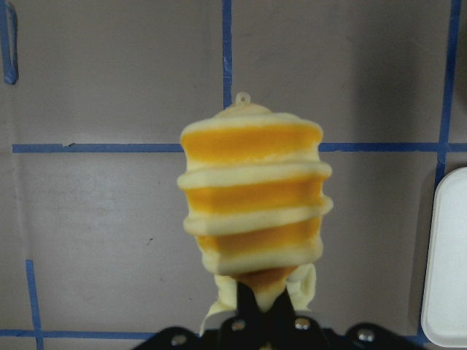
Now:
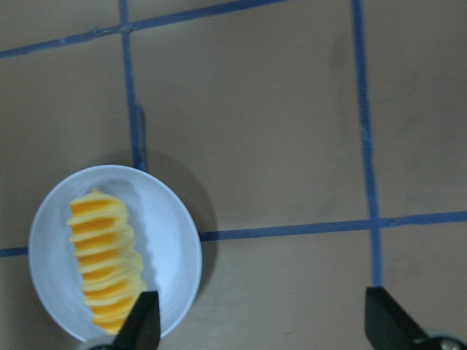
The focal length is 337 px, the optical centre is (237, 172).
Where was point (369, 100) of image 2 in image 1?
[232, 33]
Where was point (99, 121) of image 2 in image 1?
out of view
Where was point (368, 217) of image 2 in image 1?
hidden
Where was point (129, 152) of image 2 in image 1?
[0, 58]
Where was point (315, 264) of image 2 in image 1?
[175, 179]
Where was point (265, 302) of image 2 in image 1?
[130, 210]
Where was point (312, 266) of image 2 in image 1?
[172, 181]
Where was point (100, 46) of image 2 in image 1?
out of view
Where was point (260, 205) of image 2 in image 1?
[129, 122]
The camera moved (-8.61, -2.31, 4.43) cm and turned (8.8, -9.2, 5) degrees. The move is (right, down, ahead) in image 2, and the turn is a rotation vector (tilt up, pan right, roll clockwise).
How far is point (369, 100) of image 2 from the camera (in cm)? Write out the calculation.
Same point in image 1: (232, 33)
Lens distortion: small
Corrected for the turn = (232, 33) rotated by (-8.8, 9.2, -5) degrees = (276, 88)
Parallax in x = 276 - 369 = -93 px
Pixels from centre = 276 - 237 = 39 px
Depth = (focal length · move right - pixels from centre · move ahead) / parallax = (337 · (-8.61) - 39 · 4.43) / (-93) = (-2901.57 - 172.77) / (-93) = -3074.34 / (-93) = 33.1 cm
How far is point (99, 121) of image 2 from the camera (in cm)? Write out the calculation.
Same point in image 1: out of view, so can't triangulate
Estimated depth ≈ 38.4 cm
